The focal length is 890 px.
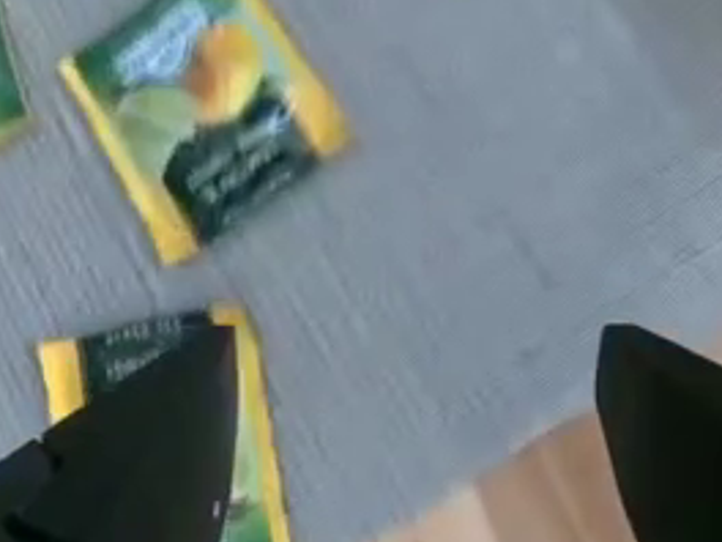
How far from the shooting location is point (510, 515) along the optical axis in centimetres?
22.5

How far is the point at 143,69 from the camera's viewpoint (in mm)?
259

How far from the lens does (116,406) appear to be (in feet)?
0.27

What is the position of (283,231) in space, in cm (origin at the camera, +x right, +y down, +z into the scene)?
(-2.2, -1.1, 24.5)

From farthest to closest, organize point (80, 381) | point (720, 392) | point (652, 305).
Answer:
1. point (80, 381)
2. point (652, 305)
3. point (720, 392)

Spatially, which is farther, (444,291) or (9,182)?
(9,182)

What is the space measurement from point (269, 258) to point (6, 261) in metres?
0.09

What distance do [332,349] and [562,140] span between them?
0.08m

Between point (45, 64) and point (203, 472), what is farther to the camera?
point (45, 64)

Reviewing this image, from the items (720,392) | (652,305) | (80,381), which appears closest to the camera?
(720,392)

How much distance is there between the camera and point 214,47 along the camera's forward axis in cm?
25.4

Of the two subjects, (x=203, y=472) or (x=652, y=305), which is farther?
(x=652, y=305)

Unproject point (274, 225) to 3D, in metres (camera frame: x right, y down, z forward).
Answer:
(-0.024, -0.013, 0.246)

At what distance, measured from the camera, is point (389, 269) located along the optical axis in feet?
0.78

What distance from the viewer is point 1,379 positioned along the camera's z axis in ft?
0.86

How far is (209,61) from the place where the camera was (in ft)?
0.83

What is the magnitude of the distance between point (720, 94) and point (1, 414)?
21.9cm

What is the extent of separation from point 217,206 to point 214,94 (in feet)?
0.11

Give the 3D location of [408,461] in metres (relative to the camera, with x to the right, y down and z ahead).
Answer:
(0.012, 0.048, 0.231)

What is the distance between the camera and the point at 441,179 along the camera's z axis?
0.24 meters

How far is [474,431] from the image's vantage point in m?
0.23

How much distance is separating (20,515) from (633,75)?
7.94 inches
